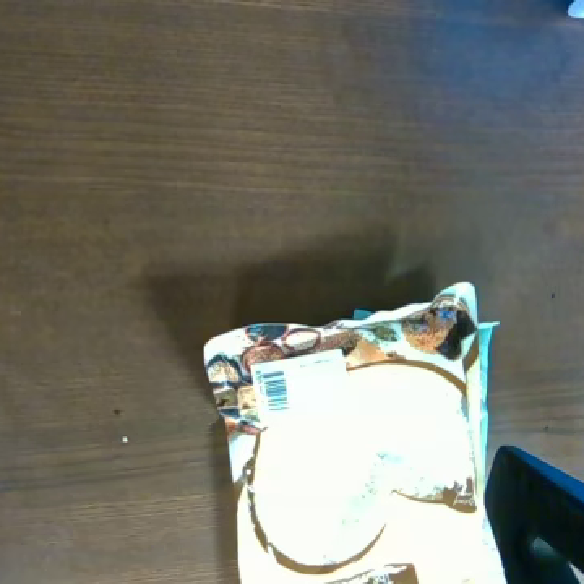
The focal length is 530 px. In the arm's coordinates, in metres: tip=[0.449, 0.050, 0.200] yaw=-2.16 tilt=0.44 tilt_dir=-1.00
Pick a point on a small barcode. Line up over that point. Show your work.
Small barcode: pixel (273, 380)
Going straight down, the gripper lands at: (159, 334)
Gap right in the picture ≈ 0.057 m
Gap up in the picture ≈ -0.021 m
Picture right, in the arm's axes = (cos(yaw), sin(yaw)) = (cos(-2.16), sin(-2.16)) = (-0.556, -0.831)
Picture up, in the arm's axes = (-sin(yaw), cos(yaw)) = (0.831, -0.556)
Move = gap right × picture right + gap up × picture up = 0.057 × (-0.556, -0.831) + (-0.021) × (0.831, -0.556) = (-0.049, -0.036) m
Goal = tip + move = (0.449, 0.050) + (-0.049, -0.036) = (0.400, 0.014) m
Length of the move = √((-0.049)² + (-0.036)²) = 0.061 m
Lined up to begin with (within 0.02 m)? 0.061 ≥ 0.02, so no
